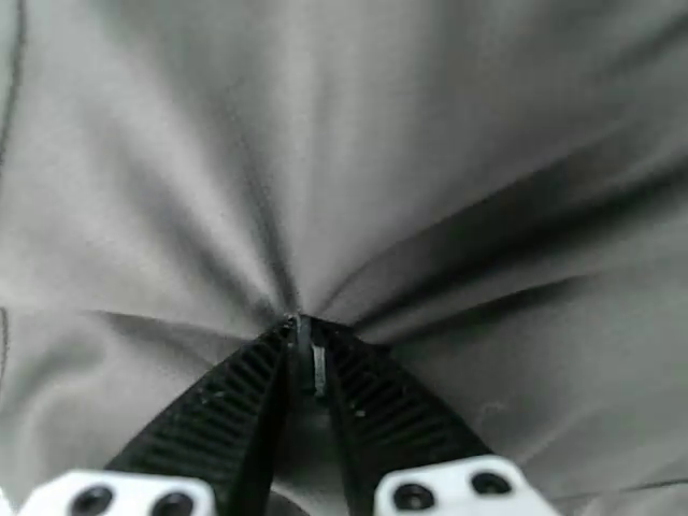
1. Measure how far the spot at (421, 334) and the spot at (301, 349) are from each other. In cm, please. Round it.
approximately 4 centimeters
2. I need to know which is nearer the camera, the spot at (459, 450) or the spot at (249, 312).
the spot at (459, 450)
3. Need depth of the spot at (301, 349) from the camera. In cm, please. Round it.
approximately 14 centimeters
